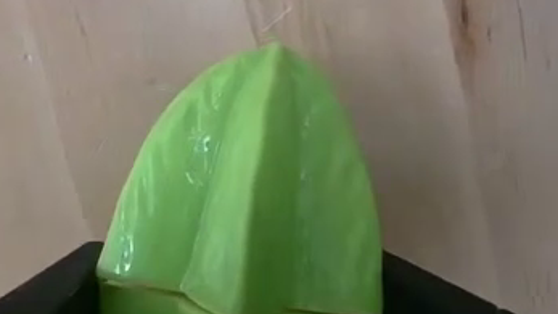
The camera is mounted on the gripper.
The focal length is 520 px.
The distance from the camera to the spot at (319, 227) is 85 millimeters.
The spot at (266, 53) and the spot at (449, 84) sit about 53 millimeters from each other.
The distance separating the spot at (65, 52) and the spot at (303, 223) is roughly 65 millimeters.
The camera sees the spot at (303, 223) at a depth of 84 millimeters.
In this image, the depth of the spot at (266, 53) is roughly 93 millimeters.
Measured from the camera, the spot at (449, 84) is 127 millimeters away.
